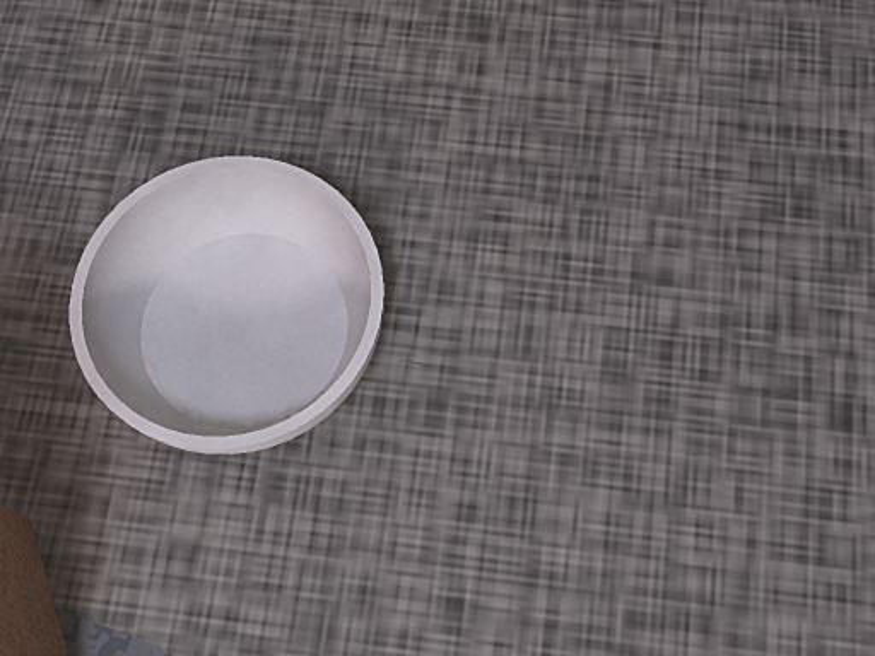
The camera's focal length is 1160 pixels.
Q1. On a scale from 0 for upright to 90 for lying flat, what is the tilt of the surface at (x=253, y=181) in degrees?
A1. about 10 deg

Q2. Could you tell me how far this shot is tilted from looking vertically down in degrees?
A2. about 20 deg

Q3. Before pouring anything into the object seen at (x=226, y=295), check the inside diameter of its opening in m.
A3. about 0.107 m

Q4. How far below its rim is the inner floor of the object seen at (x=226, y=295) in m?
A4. about 0.034 m

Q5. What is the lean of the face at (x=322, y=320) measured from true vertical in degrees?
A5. about 90 deg

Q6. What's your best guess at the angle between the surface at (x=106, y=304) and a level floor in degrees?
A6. about 71 deg

